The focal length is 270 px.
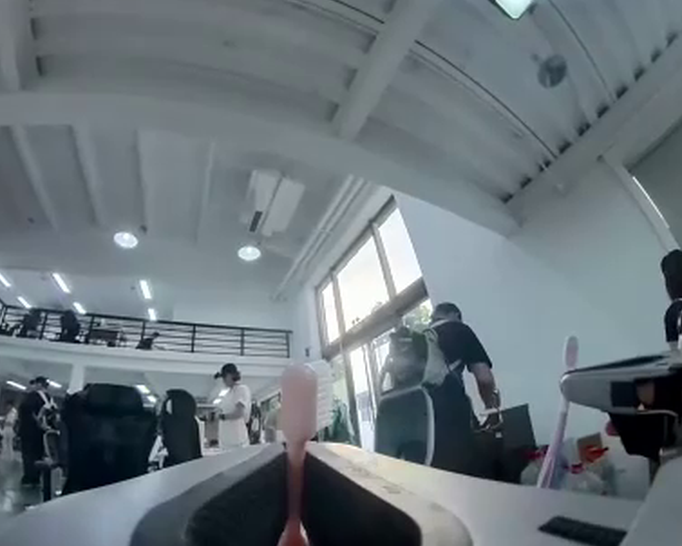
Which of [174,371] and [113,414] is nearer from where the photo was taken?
[113,414]

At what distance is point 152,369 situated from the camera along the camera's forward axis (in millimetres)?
5324

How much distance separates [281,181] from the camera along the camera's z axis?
17.678 ft

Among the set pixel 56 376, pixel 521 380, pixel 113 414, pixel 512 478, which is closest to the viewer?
pixel 113 414

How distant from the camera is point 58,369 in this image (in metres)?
4.354

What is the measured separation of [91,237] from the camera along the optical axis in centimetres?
572.9

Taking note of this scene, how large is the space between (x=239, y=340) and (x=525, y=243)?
21.809 ft

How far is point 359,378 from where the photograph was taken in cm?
523.3

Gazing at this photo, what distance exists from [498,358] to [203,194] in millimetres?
6431

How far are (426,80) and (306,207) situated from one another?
16.771 ft

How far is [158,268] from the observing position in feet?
21.455

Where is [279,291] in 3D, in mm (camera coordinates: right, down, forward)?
(-1771, 535, 7810)

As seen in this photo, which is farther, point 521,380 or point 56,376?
point 56,376

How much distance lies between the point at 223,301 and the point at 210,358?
1.813 m

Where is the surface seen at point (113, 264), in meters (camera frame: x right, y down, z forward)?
(-6.075, -0.397, 5.903)

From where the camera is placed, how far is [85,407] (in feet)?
3.305

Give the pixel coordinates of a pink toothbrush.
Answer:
(299,398)

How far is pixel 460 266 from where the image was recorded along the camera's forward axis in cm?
333.0
